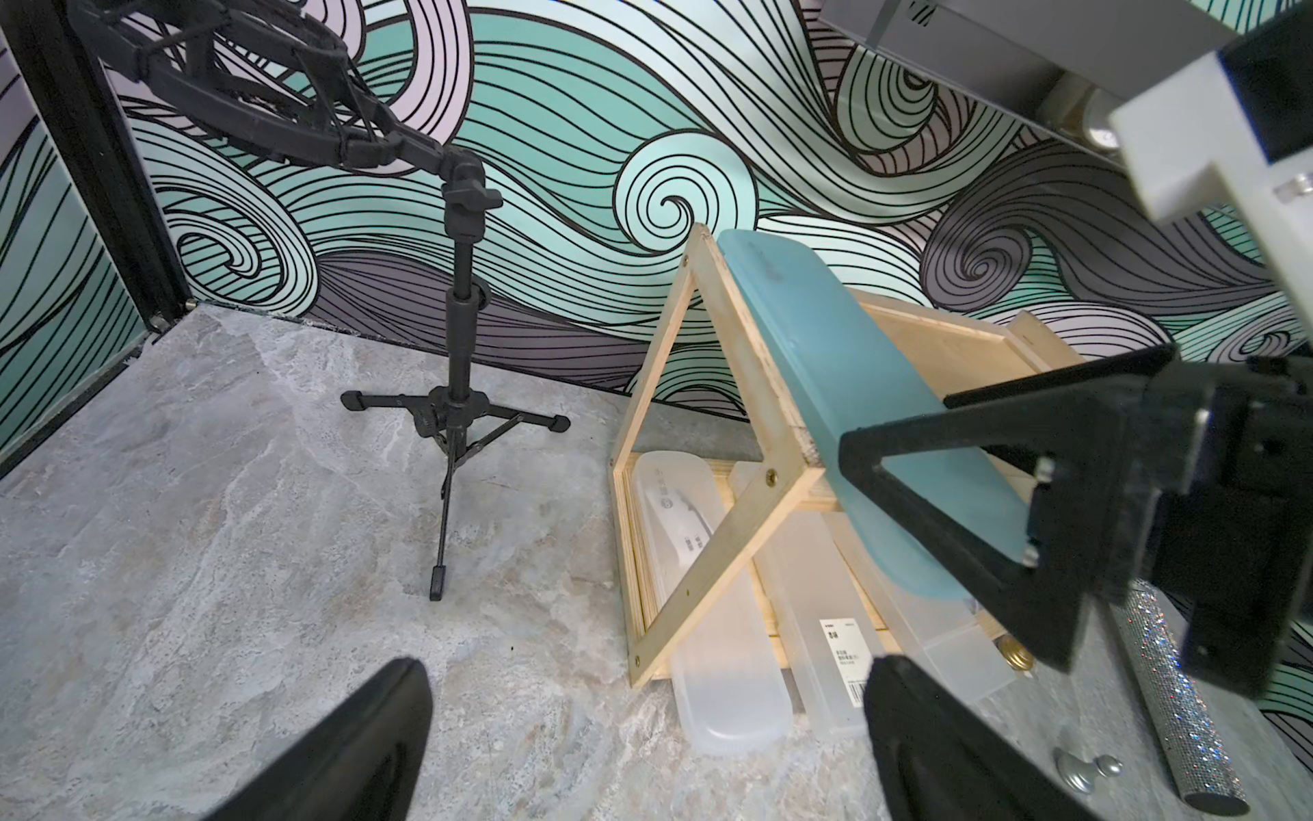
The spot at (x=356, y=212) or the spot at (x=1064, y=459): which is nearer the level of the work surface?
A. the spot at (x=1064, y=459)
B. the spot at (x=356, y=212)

B. the spot at (x=356, y=212)

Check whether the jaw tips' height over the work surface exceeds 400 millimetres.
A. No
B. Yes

A. No

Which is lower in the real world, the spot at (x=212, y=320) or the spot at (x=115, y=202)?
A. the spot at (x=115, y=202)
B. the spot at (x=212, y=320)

B. the spot at (x=212, y=320)

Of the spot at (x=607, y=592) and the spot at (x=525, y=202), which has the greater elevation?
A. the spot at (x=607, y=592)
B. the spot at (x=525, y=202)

B. the spot at (x=525, y=202)

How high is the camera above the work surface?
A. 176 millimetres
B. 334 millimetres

B. 334 millimetres

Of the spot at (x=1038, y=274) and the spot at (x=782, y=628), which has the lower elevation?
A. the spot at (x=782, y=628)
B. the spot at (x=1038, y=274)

A. the spot at (x=782, y=628)

